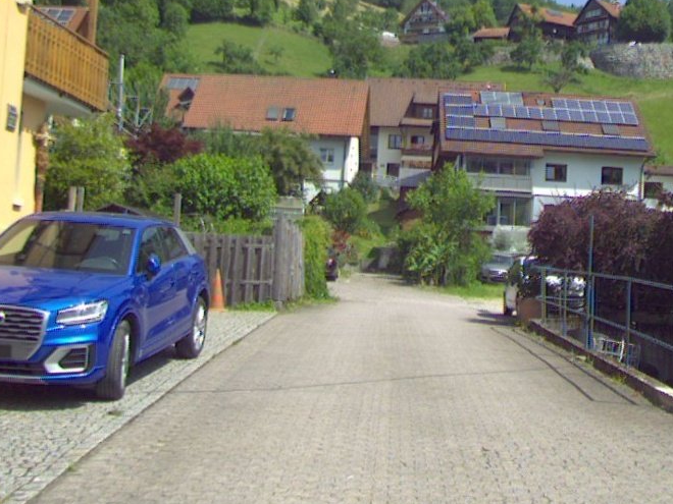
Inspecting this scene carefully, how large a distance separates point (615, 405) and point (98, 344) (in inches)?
176

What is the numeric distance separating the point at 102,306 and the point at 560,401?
4.09 meters

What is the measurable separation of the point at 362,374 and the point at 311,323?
6.08 m

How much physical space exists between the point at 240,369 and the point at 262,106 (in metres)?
68.2

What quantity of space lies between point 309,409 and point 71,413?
6.31 ft

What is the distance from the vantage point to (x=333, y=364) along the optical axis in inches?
452

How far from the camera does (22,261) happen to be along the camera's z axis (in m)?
9.19

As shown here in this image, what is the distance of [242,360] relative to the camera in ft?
37.2

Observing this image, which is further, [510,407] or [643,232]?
[643,232]

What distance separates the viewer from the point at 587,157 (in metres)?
70.2

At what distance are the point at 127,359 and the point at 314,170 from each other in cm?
5787

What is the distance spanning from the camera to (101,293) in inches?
335

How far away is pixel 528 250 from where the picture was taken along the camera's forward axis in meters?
20.5

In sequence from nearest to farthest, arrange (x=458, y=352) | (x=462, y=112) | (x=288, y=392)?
(x=288, y=392)
(x=458, y=352)
(x=462, y=112)

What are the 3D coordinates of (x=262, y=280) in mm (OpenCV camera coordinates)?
(-1369, 529, 19229)

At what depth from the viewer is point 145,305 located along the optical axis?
9.23 m

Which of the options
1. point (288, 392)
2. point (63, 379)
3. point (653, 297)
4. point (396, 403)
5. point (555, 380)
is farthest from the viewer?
point (653, 297)

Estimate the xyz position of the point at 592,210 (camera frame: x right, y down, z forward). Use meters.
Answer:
(5.18, -0.82, 20.13)

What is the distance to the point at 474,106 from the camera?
243 feet

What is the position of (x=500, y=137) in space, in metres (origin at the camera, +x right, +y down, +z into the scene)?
(11.45, -7.62, 69.96)

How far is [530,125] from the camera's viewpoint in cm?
7178

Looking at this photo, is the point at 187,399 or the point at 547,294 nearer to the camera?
the point at 187,399

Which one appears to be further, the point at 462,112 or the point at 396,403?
the point at 462,112
